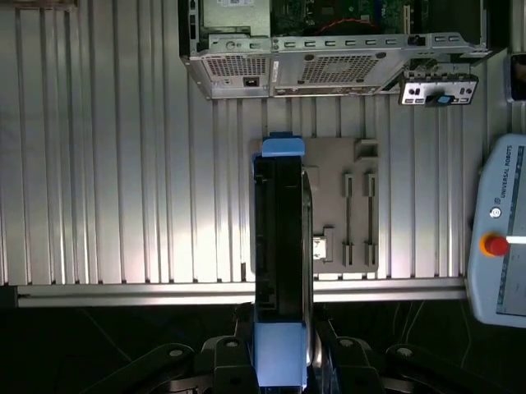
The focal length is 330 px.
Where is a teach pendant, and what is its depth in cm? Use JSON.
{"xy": [500, 229], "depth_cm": 49.3}
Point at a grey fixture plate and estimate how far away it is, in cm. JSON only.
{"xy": [342, 205], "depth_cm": 52.0}
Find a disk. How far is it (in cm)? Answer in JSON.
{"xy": [279, 238], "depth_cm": 13.1}
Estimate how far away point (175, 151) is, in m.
0.53
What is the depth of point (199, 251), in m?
0.53
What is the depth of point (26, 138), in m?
0.53
